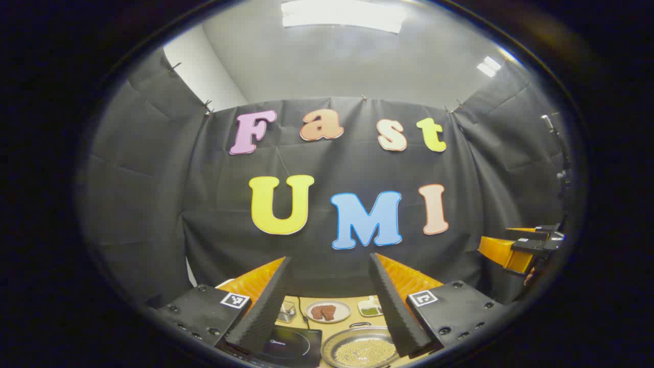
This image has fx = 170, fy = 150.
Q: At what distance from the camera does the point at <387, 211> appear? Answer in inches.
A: 33.1 in
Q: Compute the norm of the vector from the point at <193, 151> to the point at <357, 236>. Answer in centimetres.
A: 126.2 cm
